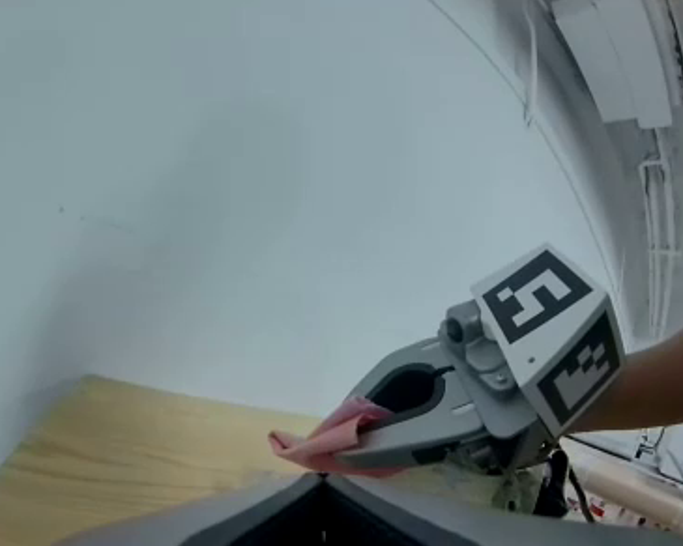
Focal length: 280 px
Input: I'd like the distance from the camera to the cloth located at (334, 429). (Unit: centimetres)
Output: ~16.5 cm.
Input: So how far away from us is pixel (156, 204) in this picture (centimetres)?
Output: ~43.2 cm.
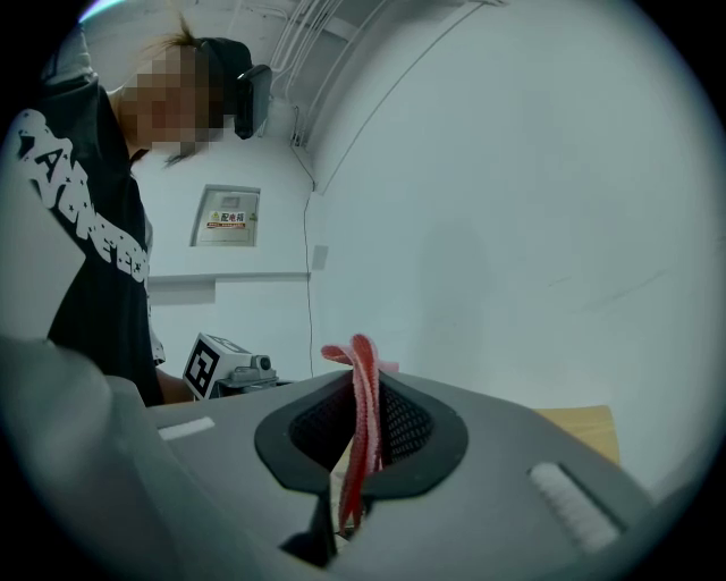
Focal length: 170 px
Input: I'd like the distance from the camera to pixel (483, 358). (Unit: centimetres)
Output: ~40.3 cm.
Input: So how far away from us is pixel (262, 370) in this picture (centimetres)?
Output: ~18.5 cm.
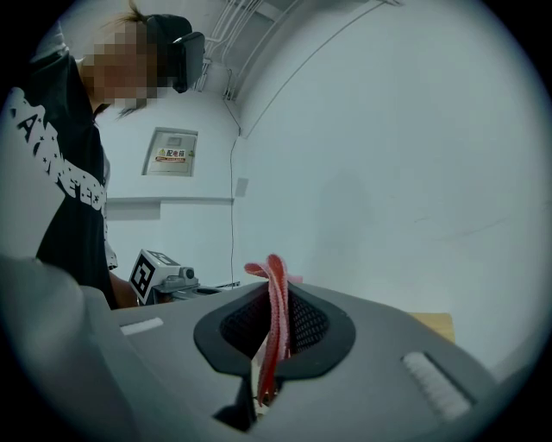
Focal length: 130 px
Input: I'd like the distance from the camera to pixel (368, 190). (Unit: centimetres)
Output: ~39.6 cm.
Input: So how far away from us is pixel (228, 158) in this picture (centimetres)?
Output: ~124.6 cm.
